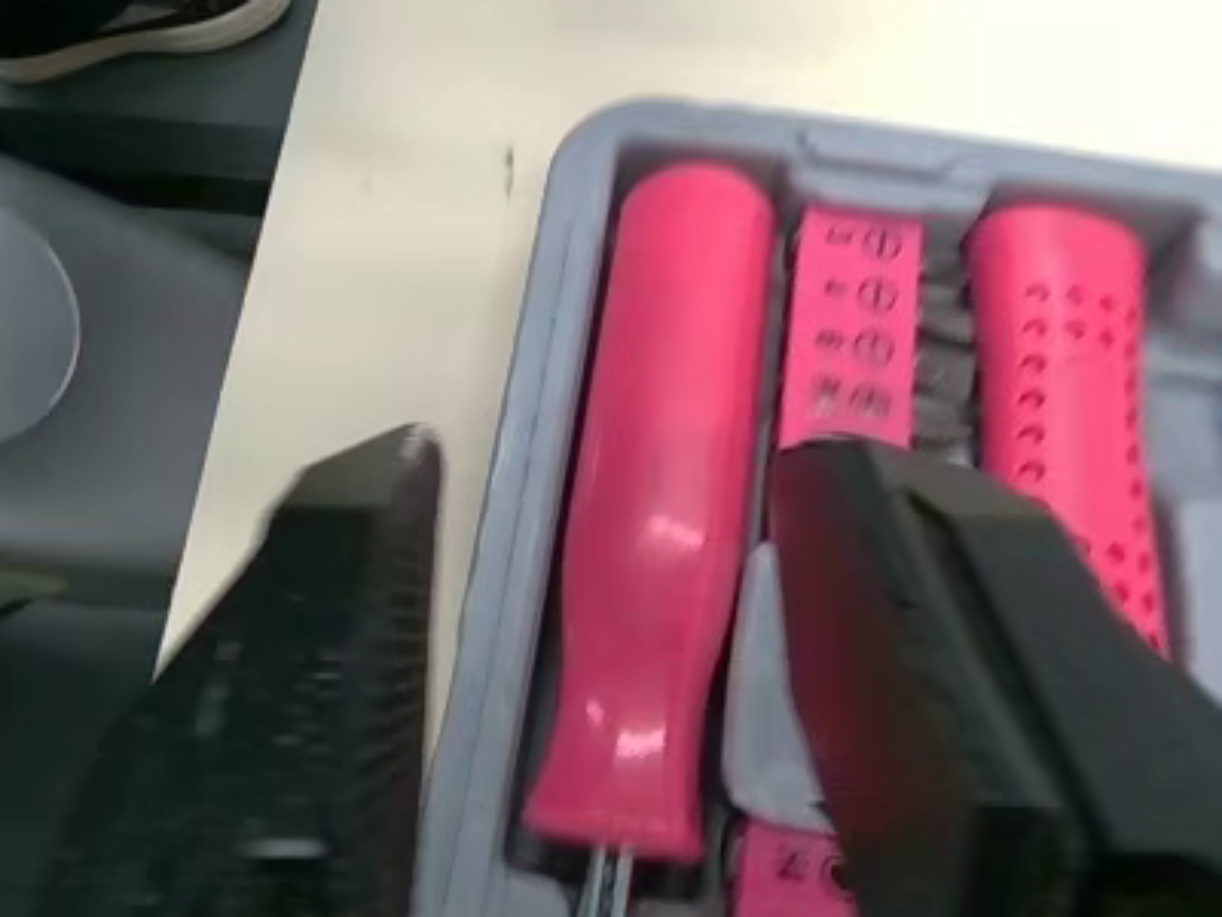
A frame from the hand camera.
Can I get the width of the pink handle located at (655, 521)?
2.0 centimetres.
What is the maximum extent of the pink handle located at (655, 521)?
8.3 centimetres.
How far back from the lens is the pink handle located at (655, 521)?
13.8 centimetres.
